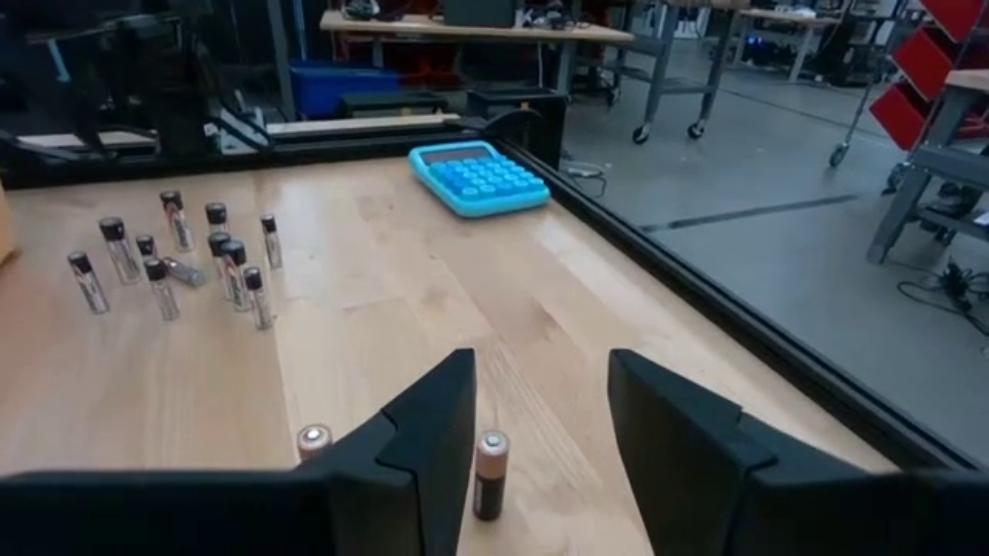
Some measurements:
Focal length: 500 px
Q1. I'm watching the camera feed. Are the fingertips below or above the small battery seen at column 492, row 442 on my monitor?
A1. above

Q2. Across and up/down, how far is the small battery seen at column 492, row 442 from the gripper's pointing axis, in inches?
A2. left: 0.5, down: 3.2

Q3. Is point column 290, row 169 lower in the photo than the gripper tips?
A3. no

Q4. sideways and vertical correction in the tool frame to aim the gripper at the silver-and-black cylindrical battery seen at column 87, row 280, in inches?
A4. left: 11.0, down: 2.3

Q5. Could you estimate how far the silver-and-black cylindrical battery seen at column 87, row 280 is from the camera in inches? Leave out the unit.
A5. 12.9

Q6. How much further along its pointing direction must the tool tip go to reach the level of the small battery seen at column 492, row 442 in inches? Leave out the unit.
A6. 3.0

